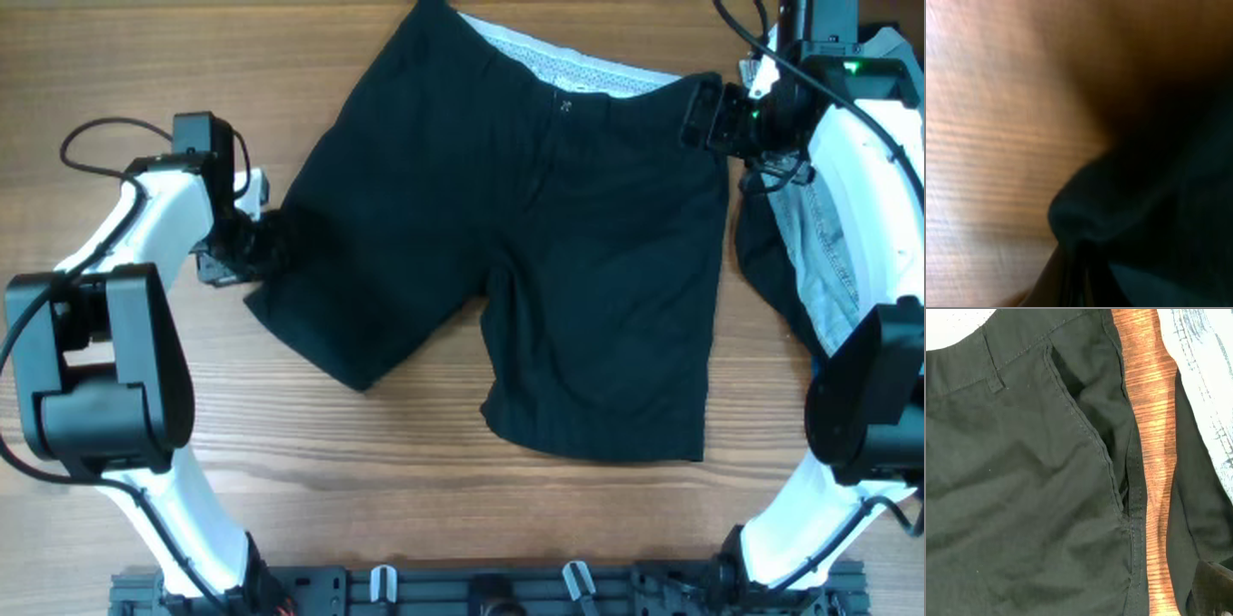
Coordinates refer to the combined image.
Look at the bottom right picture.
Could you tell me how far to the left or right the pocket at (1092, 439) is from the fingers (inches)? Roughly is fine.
1 inch right, more or less.
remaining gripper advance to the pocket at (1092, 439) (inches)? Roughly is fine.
6 inches forward.
